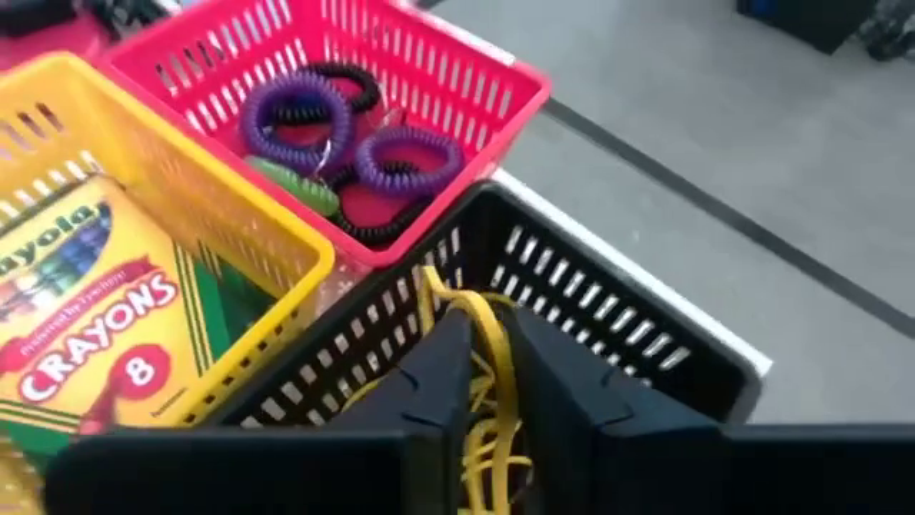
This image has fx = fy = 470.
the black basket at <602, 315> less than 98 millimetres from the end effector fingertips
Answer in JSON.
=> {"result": true}
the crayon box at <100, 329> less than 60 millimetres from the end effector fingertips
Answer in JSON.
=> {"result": false}
